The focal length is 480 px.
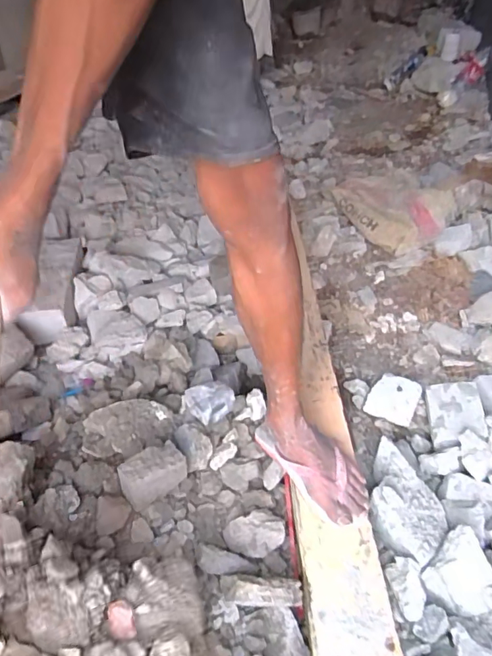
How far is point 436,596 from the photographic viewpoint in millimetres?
703

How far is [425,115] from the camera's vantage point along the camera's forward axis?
205.0 cm

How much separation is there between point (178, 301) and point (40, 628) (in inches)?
32.38

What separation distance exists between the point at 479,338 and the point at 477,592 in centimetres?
65.7

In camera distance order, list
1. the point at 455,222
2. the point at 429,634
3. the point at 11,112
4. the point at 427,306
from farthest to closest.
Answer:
the point at 11,112, the point at 455,222, the point at 427,306, the point at 429,634

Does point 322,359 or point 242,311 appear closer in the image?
point 242,311

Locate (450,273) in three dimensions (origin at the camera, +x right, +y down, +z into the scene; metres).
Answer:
(0.543, -0.143, 1.301)

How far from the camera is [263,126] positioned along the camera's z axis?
0.474m

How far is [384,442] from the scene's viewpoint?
0.890 m

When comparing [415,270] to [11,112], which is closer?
[415,270]

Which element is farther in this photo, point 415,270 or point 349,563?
point 415,270

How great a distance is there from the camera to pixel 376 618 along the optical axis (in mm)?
632

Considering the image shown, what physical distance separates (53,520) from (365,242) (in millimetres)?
1132

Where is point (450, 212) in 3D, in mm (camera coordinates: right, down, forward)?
(613, -341, 1482)

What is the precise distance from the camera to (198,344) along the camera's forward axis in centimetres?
111.4

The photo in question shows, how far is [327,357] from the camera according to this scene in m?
1.009

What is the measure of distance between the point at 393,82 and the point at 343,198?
1.073 m

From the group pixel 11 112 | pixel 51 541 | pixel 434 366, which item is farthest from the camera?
pixel 11 112

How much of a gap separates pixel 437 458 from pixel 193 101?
73.4 centimetres

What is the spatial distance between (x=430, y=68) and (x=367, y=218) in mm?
1122

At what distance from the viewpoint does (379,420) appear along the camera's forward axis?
1011 mm

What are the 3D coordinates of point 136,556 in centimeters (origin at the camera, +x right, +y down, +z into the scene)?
(-16.6, 34.6, 69.9)

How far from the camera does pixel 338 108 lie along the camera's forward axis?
2211mm
